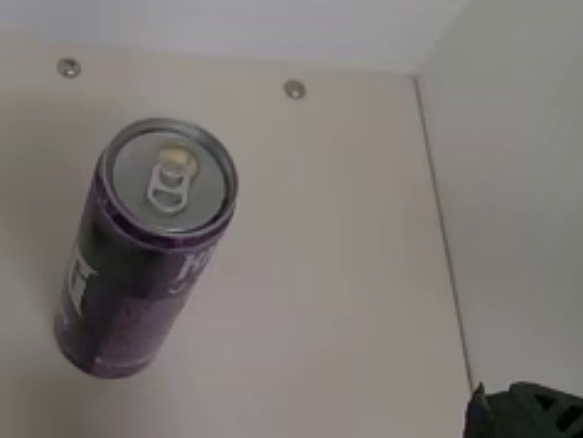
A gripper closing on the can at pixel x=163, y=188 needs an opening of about 5.3 centimetres.
